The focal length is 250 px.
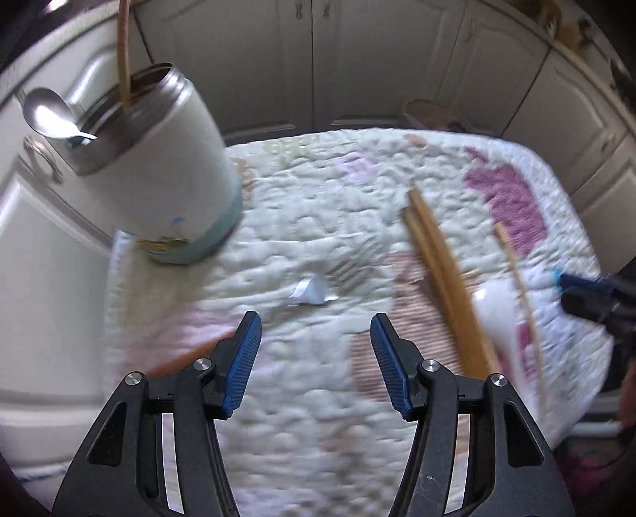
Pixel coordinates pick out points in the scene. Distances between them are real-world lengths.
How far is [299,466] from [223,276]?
14.7 centimetres

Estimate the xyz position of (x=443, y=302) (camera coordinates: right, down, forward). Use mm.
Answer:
(94, 31, 160)

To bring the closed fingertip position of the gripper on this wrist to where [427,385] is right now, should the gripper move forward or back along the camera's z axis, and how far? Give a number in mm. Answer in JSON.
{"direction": "back", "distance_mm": 64}

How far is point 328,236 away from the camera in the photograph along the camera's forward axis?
0.182 m

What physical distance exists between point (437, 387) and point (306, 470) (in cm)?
12.4

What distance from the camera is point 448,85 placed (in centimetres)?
61.1

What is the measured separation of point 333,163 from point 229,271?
128mm

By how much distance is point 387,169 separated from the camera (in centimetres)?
20.6

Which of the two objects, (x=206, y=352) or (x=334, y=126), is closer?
(x=206, y=352)

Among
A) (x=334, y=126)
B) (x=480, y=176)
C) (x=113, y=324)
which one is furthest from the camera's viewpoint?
(x=334, y=126)

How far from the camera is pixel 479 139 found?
23.0 centimetres

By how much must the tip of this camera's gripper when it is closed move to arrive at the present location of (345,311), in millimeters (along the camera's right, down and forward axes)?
(21, 0, 31)

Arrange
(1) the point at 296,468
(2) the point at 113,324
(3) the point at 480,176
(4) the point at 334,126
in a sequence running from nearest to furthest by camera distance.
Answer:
(1) the point at 296,468 → (2) the point at 113,324 → (3) the point at 480,176 → (4) the point at 334,126

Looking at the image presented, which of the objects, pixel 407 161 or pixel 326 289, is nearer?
pixel 326 289

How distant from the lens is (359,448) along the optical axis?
0.125 meters

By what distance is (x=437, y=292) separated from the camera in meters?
0.165

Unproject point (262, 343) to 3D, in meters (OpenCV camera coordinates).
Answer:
(-0.035, 0.056, 0.154)

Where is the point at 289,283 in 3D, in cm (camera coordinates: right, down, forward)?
(-1.8, 1.6, 17.0)

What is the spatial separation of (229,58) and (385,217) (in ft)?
2.204

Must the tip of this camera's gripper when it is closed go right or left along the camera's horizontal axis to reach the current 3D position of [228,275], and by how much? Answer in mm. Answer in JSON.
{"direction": "left", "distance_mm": 63}

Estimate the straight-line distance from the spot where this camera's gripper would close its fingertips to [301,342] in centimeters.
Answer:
3.2

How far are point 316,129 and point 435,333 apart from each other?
2.762 ft

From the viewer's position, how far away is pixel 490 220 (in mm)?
192

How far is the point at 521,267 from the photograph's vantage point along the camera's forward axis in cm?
17.2

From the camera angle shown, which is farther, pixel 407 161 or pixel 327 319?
pixel 407 161

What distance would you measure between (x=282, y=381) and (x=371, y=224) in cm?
13.1

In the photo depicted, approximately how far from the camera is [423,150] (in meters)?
0.214
